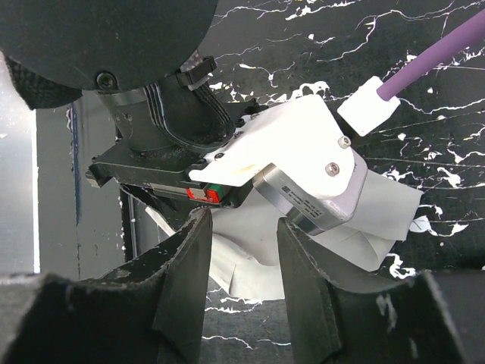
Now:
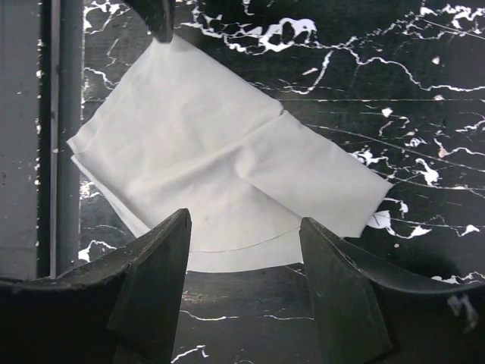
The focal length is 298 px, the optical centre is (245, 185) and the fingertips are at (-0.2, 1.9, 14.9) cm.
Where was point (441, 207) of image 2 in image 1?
[471, 204]
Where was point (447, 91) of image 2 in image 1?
[446, 111]
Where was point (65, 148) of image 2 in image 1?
[141, 216]
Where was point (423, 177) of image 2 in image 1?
[447, 182]
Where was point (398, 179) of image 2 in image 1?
[426, 187]
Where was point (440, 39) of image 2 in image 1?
[428, 74]
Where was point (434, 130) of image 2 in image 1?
[445, 142]
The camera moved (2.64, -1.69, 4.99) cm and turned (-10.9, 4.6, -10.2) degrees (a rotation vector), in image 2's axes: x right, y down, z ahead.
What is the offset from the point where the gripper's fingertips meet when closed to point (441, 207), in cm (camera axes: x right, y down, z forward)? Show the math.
Match in image 1: (471, 204)
Lens distortion: small
Without the rotation = (471, 204) rotated by (10.9, -4.6, 10.2) degrees = (433, 183)
Shift in y = 183 − 207 = -24 px
Pixels from centre = 183 − 185 = -2 px
Depth = (focal length × move down − pixels from centre × move ahead) ÷ shift = (298 × (-1.69) − (-2) × 4.99) ÷ (-24) = (-503.62 − (-9.98)) ÷ (-24) = -493.64 ÷ (-24) = 20.6 cm
Right of the camera ≈ 13.7 cm
Down from the camera ≈ 1.6 cm
Offset = (right, down, depth) − fingertips = (13.7, 1.6, 20.6) − (-0.2, 1.9, 14.9) = (13.9, -0.3, 5.7) cm
Is that point where the fingertips would close? no
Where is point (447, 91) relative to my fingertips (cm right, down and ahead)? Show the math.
Match in image 1: (446, 111)
Lens distortion: small, but the point shifts too little to triangulate reliably
Estimated depth ≈ 21.0 cm
Right of the camera ≈ 14.5 cm
Down from the camera ≈ -6.7 cm
Offset = (right, down, depth) − fingertips = (14.5, -6.7, 21.0) − (-0.2, 1.9, 14.9) = (14.7, -8.6, 6.1) cm
Is that point where the fingertips would close? no
